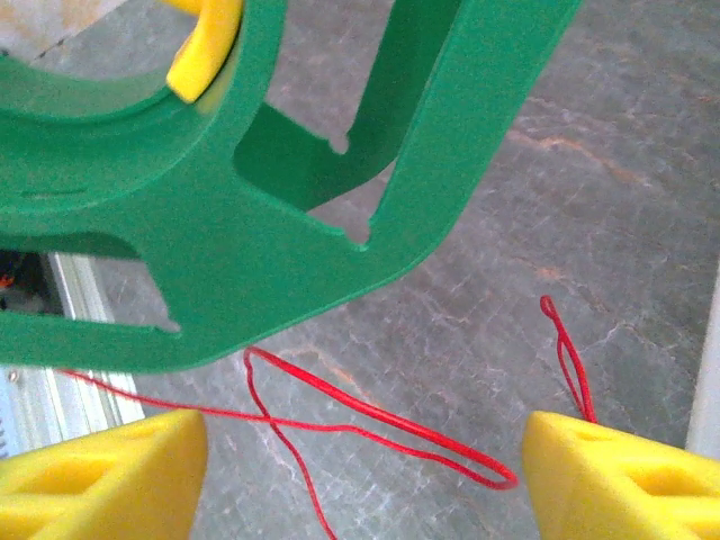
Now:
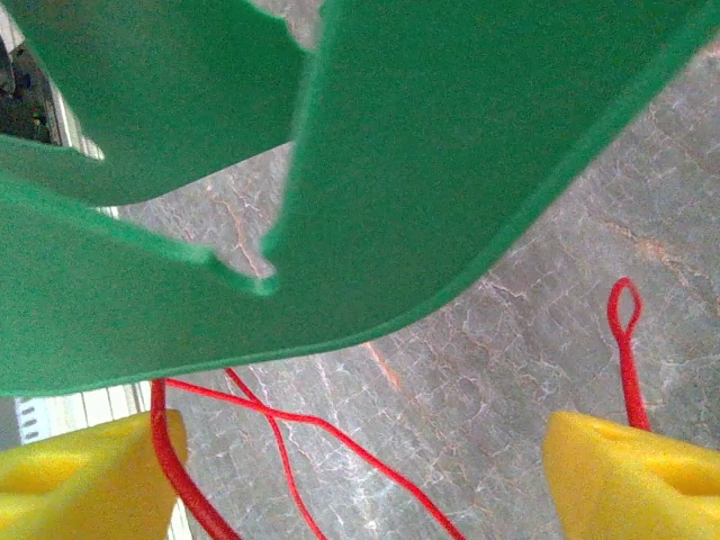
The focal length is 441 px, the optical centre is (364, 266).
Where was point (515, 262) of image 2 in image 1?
[455, 296]
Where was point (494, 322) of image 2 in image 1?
[447, 344]
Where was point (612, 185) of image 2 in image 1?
[511, 232]
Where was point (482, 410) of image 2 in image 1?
[450, 415]
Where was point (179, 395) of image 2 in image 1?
hidden
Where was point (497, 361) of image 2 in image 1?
[455, 374]
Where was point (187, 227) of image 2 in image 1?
hidden
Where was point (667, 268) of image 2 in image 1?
[559, 284]
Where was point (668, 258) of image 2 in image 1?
[558, 277]
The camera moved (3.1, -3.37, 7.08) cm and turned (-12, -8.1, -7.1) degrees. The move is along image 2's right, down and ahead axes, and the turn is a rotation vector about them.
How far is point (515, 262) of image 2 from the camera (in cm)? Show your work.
In image 1: (455, 296)
Lens distortion: small
With the camera's turn undone = (455, 296) rotated by (12, 8.1, 7.1) degrees = (524, 218)
Disparity in y = 218 - 262 = -44 px
Pixels from centre = 218 - 266 = -48 px
Depth = (focal length · move down - pixels from centre · move ahead) / disparity = (441 · (-3.37) - (-48) · 7.08) / (-44) = (-1486.17 - (-339.84)) / (-44) = -1146.33 / (-44) = 26.1 cm
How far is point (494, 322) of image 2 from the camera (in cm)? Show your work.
In image 1: (447, 344)
Lens distortion: small
With the camera's turn undone = (447, 344) rotated by (12, 8.1, 7.1) degrees = (507, 266)
Disparity in y = 266 - 322 = -56 px
Pixels from centre = 266 - 266 = 0 px
Depth = (focal length · move down - pixels from centre · move ahead) / disparity = (441 · (-3.37) - 0 · 7.08) / (-56) = (-1486.17 - 0) / (-56) = -1486.17 / (-56) = 26.5 cm
